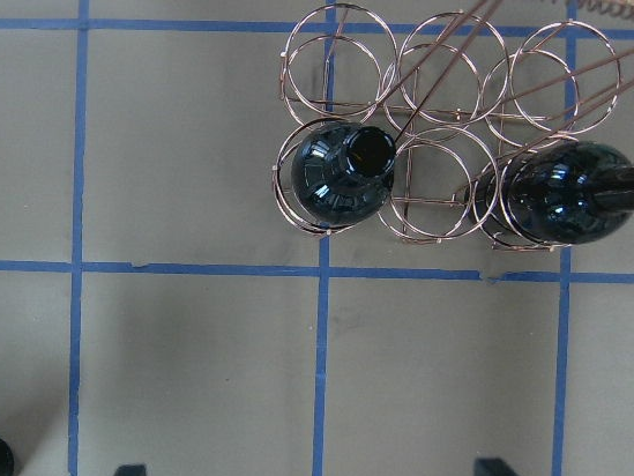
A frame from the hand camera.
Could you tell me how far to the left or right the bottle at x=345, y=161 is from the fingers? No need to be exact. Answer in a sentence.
With respect to the gripper tips, the lateral displacement of the bottle at x=345, y=161 is 28mm right.
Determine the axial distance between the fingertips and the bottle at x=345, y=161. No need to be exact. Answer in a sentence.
Counting only the direction the gripper points, the bottle at x=345, y=161 is ahead of the jaw tips by 124mm.
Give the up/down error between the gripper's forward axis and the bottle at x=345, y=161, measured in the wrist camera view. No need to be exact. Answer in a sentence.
In tool coordinates, the vertical delta from the gripper's pointing axis to the bottle at x=345, y=161 is 107mm up.
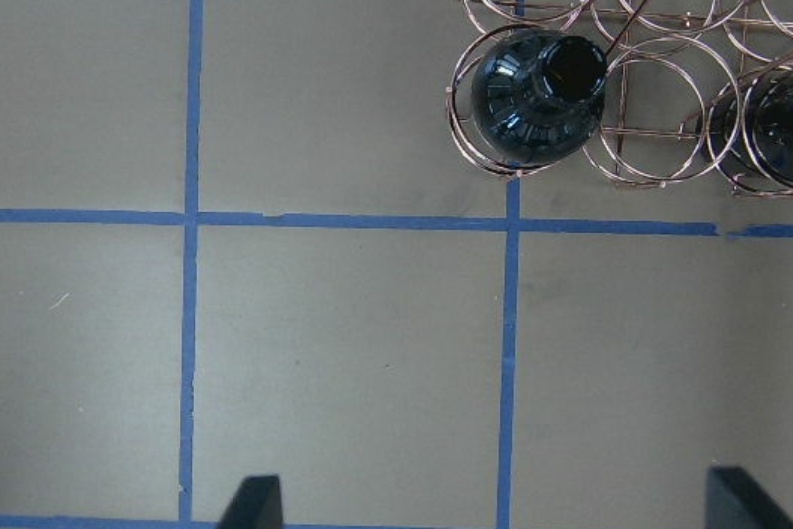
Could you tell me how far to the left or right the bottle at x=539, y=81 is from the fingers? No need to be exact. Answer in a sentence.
With respect to the gripper tips, the lateral displacement of the bottle at x=539, y=81 is 28mm right.
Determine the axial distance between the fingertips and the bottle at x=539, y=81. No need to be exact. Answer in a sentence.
Counting only the direction the gripper points, the bottle at x=539, y=81 is ahead of the jaw tips by 124mm.
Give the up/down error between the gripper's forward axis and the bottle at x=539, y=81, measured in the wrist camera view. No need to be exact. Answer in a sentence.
In tool coordinates, the vertical delta from the gripper's pointing axis to the bottle at x=539, y=81 is 107mm up.
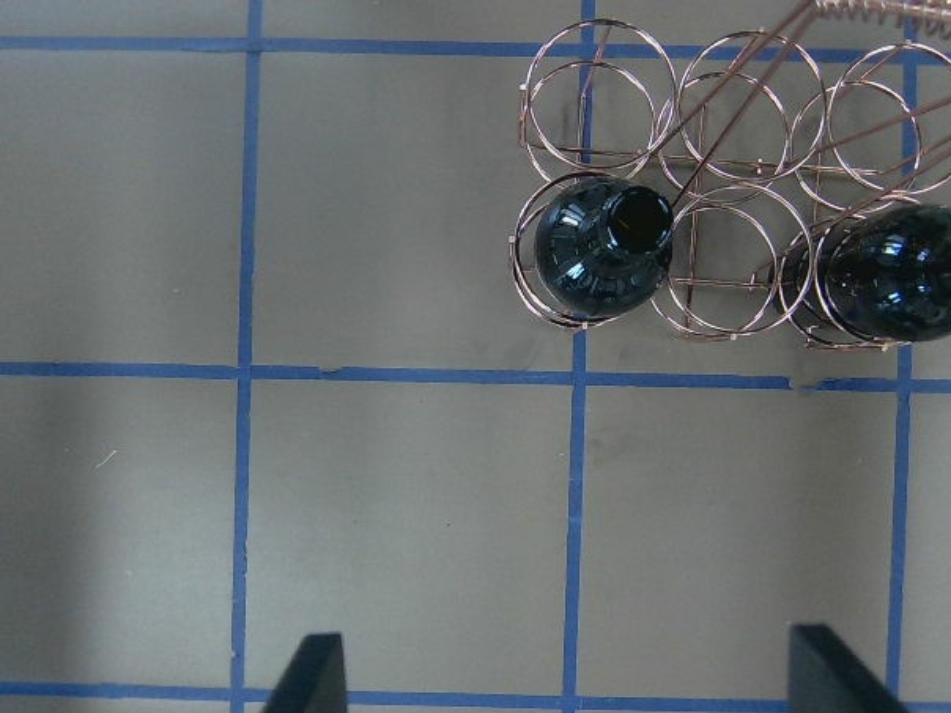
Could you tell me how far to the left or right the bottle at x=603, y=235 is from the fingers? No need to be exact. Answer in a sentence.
With respect to the gripper tips, the lateral displacement of the bottle at x=603, y=235 is 25mm right.
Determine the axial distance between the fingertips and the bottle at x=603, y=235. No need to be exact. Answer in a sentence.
Counting only the direction the gripper points, the bottle at x=603, y=235 is ahead of the jaw tips by 130mm.
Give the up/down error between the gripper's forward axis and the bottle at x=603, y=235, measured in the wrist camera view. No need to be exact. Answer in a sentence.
In tool coordinates, the vertical delta from the gripper's pointing axis to the bottle at x=603, y=235 is 102mm up.
